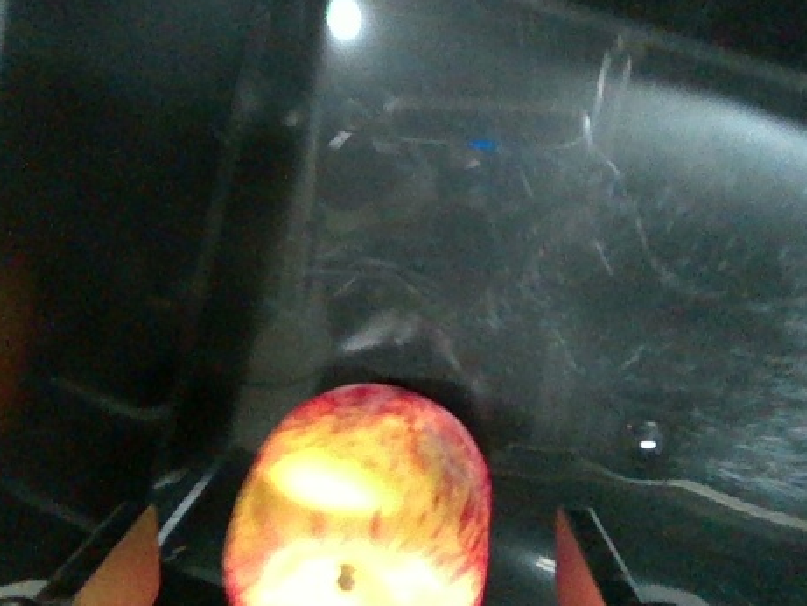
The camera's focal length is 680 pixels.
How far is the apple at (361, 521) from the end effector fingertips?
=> 1.1 centimeters
